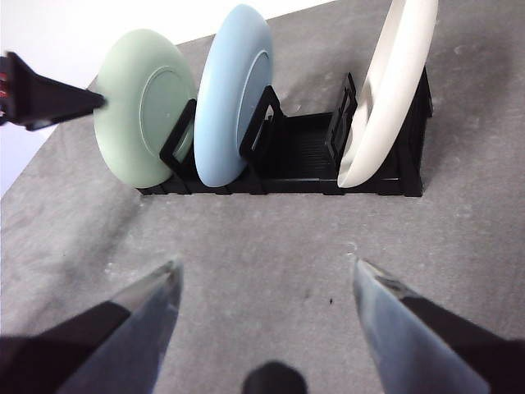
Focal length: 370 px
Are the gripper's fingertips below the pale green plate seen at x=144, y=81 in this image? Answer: Yes.
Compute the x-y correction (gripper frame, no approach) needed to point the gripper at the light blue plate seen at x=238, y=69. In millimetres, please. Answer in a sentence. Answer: The sideways and vertical offset from the gripper's axis to the light blue plate seen at x=238, y=69 is 27mm left and 58mm up.
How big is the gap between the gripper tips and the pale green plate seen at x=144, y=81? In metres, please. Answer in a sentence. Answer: Measured at the fingertips, my distance to the pale green plate seen at x=144, y=81 is 0.354m.
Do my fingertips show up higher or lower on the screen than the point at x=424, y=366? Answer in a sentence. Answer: In the shot, the fingertips appear higher than the point at x=424, y=366.
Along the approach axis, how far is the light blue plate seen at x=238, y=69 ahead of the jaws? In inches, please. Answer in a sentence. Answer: For the fingertips to be even with the light blue plate seen at x=238, y=69, the arm must advance 9.4in.
